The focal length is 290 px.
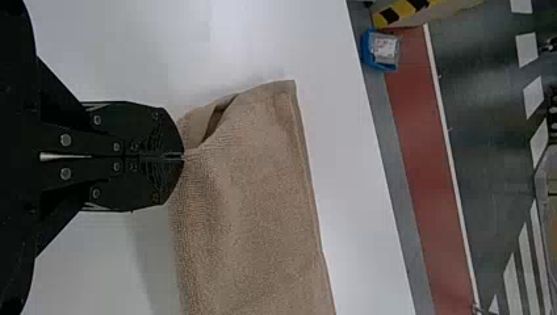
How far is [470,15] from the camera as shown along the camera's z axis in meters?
3.479

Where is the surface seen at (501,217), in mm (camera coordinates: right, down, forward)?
(2951, 809, 3732)

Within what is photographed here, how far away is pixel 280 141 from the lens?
29.3 cm

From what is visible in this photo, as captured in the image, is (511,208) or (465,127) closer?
(465,127)

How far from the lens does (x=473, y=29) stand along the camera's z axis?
3495 millimetres

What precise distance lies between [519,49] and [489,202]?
3.589m

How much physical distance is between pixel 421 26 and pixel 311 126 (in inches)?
107.58

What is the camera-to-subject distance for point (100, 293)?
20.3 cm

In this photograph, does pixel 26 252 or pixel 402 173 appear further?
pixel 402 173

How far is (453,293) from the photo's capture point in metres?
2.615

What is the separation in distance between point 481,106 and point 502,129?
0.918 metres

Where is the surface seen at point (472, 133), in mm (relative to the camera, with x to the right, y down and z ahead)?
(2212, -264, 3222)

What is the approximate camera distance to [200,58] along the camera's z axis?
0.264 meters

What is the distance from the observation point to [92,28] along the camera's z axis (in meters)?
0.210

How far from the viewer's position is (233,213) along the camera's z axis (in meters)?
0.245

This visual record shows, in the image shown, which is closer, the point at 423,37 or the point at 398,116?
the point at 398,116

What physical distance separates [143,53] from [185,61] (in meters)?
0.036

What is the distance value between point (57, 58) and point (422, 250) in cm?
258.6

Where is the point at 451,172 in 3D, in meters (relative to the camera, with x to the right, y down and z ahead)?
(1.673, 0.158, 2.738)

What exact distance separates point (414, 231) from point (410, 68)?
131.3cm

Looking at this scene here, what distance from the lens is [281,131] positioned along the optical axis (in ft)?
0.972

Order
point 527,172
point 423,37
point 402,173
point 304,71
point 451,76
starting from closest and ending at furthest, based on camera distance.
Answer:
point 304,71
point 402,173
point 423,37
point 451,76
point 527,172

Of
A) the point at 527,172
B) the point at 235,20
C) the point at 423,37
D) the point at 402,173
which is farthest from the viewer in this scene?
the point at 527,172
